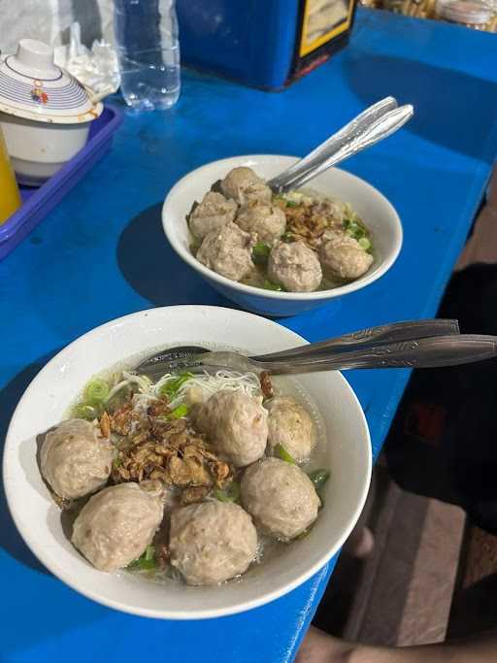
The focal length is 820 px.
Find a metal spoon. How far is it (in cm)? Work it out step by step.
Position in the image: (295, 354)
Endpoints: (135, 369), (458, 328)
Size in the image = sqrt((458 - 135)**2 + (369 - 328)**2) = 326 px
True size ~ 16.8 cm
Distance = focal length * true size / size in the image = 820 * 16.8 / 326 = 42.3 cm
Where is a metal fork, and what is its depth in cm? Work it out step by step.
Position in the image: (340, 351)
Endpoints: (136, 369), (494, 340)
Size in the image = sqrt((494 - 136)**2 + (369 - 340)**2) = 359 px
True size ~ 17.8 cm
Distance = focal length * true size / size in the image = 820 * 17.8 / 359 = 40.7 cm
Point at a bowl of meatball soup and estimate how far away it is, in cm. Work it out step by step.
Position in the image: (281, 234)
Endpoints: (162, 218), (399, 249)
Size in the image = sqrt((399 - 162)**2 + (249 - 218)**2) = 239 px
True size ~ 15.2 cm
Distance = focal length * true size / size in the image = 820 * 15.2 / 239 = 52.2 cm
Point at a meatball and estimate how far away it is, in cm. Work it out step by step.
Position in the image: (117, 525)
Endpoints: (84, 555), (155, 491)
Size in the image = sqrt((155 - 84)**2 + (555 - 491)**2) = 96 px
True size ~ 4.3 cm
Distance = focal length * true size / size in the image = 820 * 4.3 / 96 = 36.7 cm
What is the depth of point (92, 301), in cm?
52.4
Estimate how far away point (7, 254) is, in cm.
54.2
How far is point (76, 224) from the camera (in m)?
0.581
